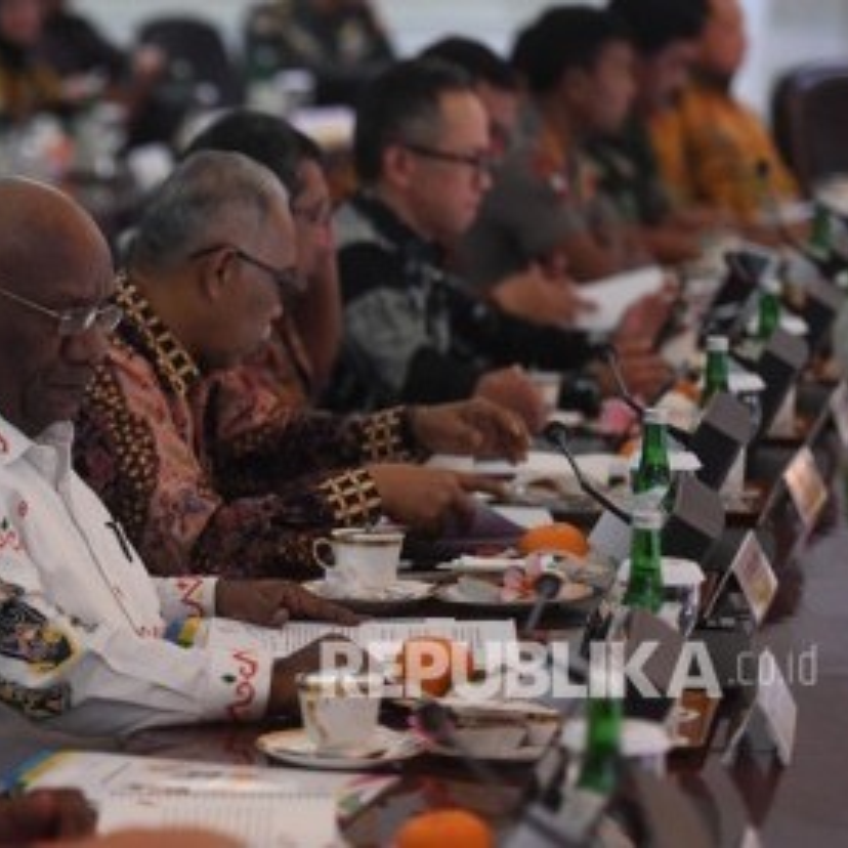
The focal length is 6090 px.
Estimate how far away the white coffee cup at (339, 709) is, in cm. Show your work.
Endpoints: (340, 672), (340, 755)
Real size ~ 6.7 cm
Size in the image = 755 - 672 = 83 px
Depth = focal length * real size / size in the image = 6090 * 6.7 / 83 = 491.6 cm
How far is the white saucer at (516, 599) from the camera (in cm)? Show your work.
Endpoints: (434, 593), (592, 595)
Real size ~ 15.8 cm
Size in the image = sqrt((592 - 434)**2 + (595 - 593)**2) = 158 px
Depth = focal length * real size / size in the image = 6090 * 15.8 / 158 = 609.0 cm
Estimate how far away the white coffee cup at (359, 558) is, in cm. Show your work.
Endpoints: (323, 561), (400, 561)
Real size ~ 7.7 cm
Size in the image = 400 - 323 = 77 px
Depth = focal length * real size / size in the image = 6090 * 7.7 / 77 = 609.0 cm
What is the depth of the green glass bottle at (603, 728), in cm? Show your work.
Endpoints: (607, 677), (595, 792)
Real size ~ 7.4 cm
Size in the image = sqrt((607 - 595)**2 + (792 - 677)**2) = 116 px
Depth = focal length * real size / size in the image = 6090 * 7.4 / 116 = 388.5 cm
